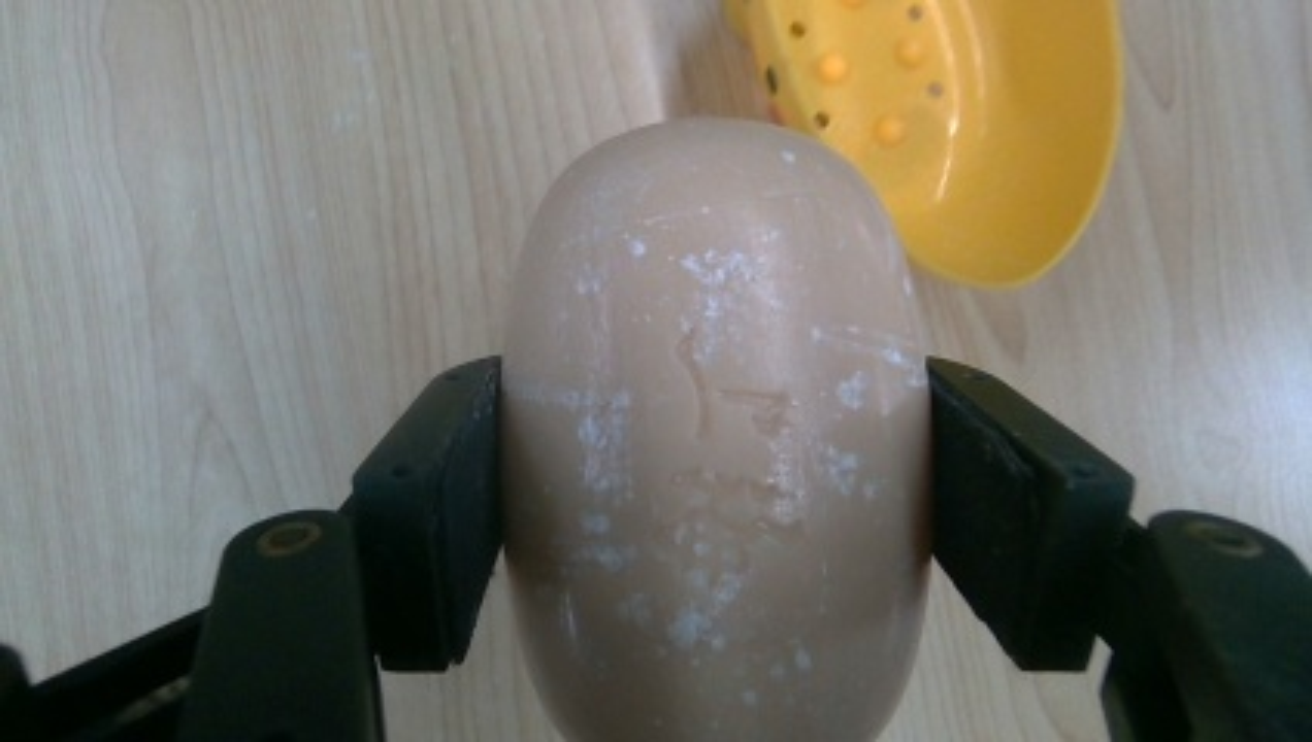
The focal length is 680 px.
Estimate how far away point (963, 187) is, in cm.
16.8
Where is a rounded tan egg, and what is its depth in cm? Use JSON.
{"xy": [716, 394], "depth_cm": 6.9}
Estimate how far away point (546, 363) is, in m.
0.07
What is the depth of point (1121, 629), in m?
0.06
